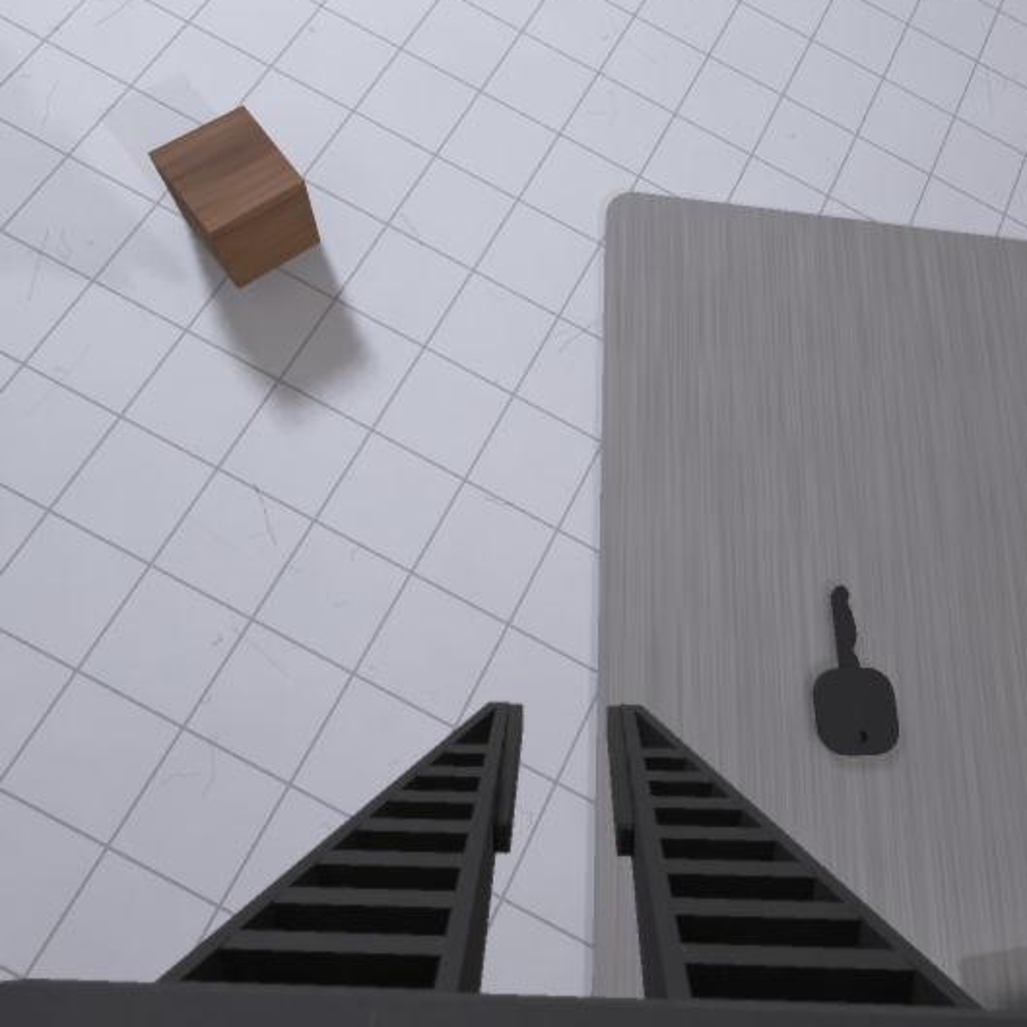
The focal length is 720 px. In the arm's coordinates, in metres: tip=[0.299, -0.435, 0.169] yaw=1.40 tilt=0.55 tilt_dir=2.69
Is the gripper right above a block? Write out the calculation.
Block: pixel (239, 195)
Going straight down, the gripper lands at: (501, 696)
Error right in the picture ≈ -0.090 m
Error up in the picture ≈ 0.152 m
Picture right, in the arm's axes = (cos(yaw), sin(yaw)) = (cos(1.40), sin(1.40)) = (0.170, 0.985)
Picture up, in the arm's axes = (-sin(yaw), cos(yaw)) = (-0.985, 0.170)
Move = error right * picture right + error up * picture up = -0.090 * (0.170, 0.985) + 0.152 * (-0.985, 0.170) = (-0.165, -0.063) m
Goal = tip + move = (0.299, -0.435) + (-0.165, -0.063) = (0.134, -0.498) m
Length of the move = sqrt((-0.165)^2 + (-0.063)^2) = 0.177 m
Lined up (within 0.02 m)? 0.177 >= 0.02, so no
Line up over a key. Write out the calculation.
Key: pixel (853, 695)
Going straight down, the gripper lands at: (501, 696)
Error right in the picture ≈ 0.117 m
Error up in the picture ≈ 0.002 m
Picture right, in the arm's axes = (cos(yaw), sin(yaw)) = (cos(1.40), sin(1.40)) = (0.170, 0.985)
Picture up, in the arm's axes = (-sin(yaw), cos(yaw)) = (-0.985, 0.170)
Move = error right * picture right + error up * picture up = 0.117 * (0.170, 0.985) + 0.002 * (-0.985, 0.170) = (0.018, 0.116) m
Goal = tip + move = (0.299, -0.435) + (0.018, 0.116) = (0.317, -0.319) m
Length of the move = sqrt(0.018^2 + 0.116^2) = 0.117 m
Lined up before the move (within 0.02 m)? 0.117 >= 0.02, so no
